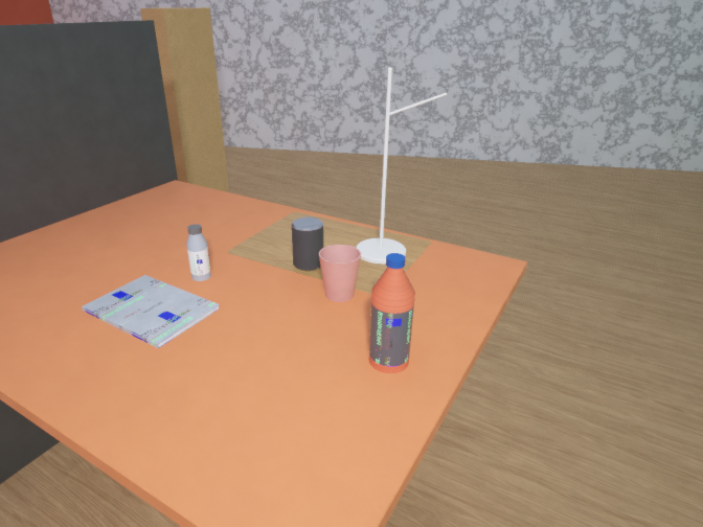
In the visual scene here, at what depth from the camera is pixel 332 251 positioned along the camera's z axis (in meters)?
1.05

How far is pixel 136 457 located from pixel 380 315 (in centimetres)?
41.1

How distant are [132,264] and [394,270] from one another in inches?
28.30

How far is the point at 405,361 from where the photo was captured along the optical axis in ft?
2.76

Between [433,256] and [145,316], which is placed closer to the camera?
[145,316]

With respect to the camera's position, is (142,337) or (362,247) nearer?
(142,337)

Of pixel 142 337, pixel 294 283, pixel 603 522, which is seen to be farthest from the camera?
pixel 603 522

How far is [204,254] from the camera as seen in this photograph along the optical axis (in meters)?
1.08

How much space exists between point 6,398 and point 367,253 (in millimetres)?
782

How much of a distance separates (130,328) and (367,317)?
18.12 inches

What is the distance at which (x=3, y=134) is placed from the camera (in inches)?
47.41

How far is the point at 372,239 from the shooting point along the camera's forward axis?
127.9 cm

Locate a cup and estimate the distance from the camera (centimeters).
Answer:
[339, 273], 99.3 centimeters

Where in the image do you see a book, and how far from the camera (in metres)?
(151, 310), 0.976 metres

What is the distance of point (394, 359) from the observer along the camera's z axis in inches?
32.53

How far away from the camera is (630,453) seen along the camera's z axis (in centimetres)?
161.6

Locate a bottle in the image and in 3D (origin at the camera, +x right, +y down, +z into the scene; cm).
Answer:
(198, 253), at (-33.9, -2.2, 107.0)

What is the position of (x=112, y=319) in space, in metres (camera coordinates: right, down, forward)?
(-0.471, 0.110, 0.944)

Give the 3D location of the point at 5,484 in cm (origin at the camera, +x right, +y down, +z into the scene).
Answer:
(-103.8, 66.5, 142.2)

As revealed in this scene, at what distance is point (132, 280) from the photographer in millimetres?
1097
